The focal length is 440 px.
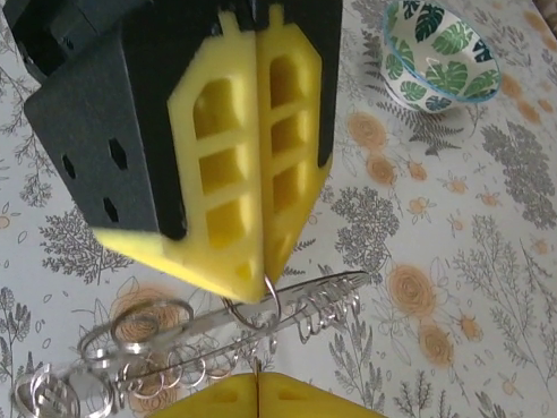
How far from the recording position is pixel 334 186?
35.4 centimetres

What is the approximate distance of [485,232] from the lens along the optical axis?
39.6 centimetres

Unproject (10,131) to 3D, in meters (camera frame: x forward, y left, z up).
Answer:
(0.272, 0.171, 0.049)

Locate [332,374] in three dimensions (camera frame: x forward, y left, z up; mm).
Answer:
(279, -34, -105)

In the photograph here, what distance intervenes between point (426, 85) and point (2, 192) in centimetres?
32.3

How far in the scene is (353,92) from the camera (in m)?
0.418

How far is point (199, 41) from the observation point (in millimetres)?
69

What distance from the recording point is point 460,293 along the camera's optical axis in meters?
0.352

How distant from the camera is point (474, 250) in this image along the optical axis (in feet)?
1.249

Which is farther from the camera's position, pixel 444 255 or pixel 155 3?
pixel 444 255

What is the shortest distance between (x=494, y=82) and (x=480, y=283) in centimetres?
18.5

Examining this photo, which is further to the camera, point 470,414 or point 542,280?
point 542,280

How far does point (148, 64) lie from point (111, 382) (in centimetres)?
21.1

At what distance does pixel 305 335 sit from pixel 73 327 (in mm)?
141

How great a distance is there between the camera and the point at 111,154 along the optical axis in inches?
3.02

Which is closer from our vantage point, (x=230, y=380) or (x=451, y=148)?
(x=230, y=380)

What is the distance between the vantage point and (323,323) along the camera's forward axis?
0.290 meters
